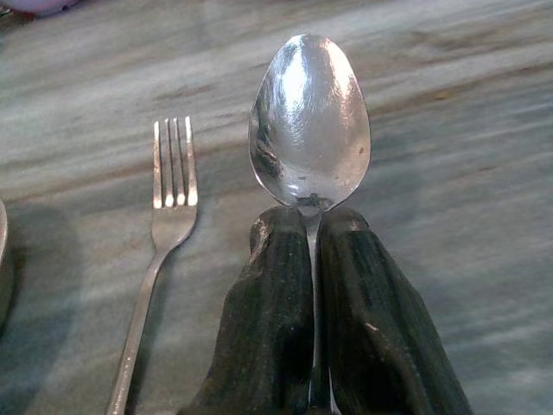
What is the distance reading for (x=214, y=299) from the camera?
0.120 m

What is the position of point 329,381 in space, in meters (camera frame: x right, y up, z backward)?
(0.011, -0.036, -0.071)

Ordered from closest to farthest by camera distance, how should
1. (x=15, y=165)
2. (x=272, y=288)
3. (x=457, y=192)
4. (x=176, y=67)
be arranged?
(x=272, y=288), (x=457, y=192), (x=15, y=165), (x=176, y=67)

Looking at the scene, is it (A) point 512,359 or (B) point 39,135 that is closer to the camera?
(A) point 512,359

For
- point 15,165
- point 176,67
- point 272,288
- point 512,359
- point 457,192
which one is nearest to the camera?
point 272,288

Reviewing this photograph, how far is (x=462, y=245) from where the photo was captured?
0.380 feet

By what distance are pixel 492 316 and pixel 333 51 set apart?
0.096 m

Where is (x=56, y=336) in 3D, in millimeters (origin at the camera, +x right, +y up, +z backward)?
(-77, -47, -122)

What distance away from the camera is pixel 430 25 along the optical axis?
207 mm

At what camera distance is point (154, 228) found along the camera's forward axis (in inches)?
5.67

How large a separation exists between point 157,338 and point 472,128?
5.81 inches

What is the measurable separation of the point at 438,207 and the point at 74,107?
0.222 metres

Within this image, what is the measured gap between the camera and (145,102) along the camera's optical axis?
213mm

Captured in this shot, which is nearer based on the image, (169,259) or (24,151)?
(169,259)

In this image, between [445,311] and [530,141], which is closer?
[445,311]

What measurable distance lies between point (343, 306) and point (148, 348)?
0.078 metres

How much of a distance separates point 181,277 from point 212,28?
20.8 cm

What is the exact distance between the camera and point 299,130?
0.113 metres

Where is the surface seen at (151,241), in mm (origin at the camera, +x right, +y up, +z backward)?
(-50, -16, -141)

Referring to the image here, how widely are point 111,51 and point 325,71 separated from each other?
0.227 meters

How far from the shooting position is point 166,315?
12.0cm

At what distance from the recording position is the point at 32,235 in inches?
6.15

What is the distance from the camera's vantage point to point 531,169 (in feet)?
0.425
